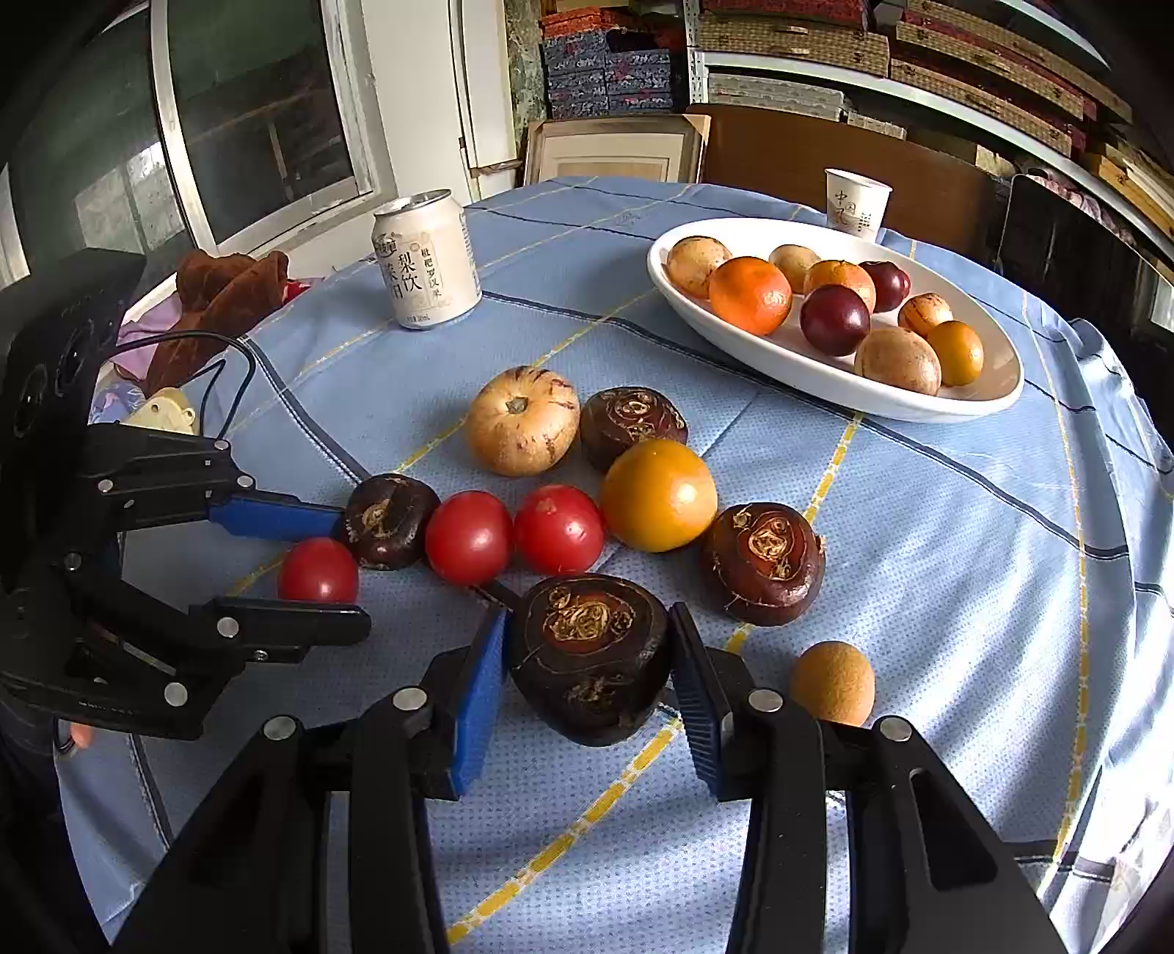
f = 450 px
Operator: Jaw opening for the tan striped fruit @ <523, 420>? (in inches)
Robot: About 1.8 inches.
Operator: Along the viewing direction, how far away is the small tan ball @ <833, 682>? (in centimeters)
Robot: About 10.0 centimeters.
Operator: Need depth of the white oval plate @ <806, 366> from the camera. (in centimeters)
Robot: About 16.6 centimeters.
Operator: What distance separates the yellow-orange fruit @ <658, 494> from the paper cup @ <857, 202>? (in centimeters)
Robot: About 41.8 centimeters.
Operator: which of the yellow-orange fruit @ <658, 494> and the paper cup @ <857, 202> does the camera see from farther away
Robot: The paper cup.
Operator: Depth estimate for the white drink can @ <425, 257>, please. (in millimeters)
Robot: About 241 millimeters.
